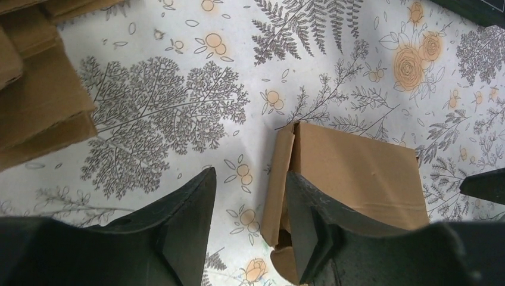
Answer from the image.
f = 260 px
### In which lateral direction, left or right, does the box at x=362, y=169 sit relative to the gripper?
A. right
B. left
A

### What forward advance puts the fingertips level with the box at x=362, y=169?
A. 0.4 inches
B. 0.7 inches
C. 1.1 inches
C

